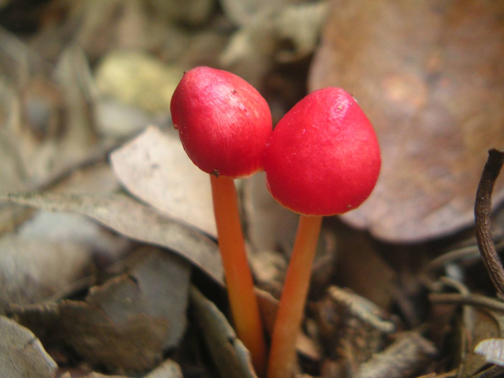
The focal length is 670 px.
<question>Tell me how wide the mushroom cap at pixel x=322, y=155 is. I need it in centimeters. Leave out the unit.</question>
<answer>1.4</answer>
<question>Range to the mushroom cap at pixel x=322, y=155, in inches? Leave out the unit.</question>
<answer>2.9</answer>
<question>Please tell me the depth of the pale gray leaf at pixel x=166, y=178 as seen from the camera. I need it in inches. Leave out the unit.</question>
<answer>3.9</answer>
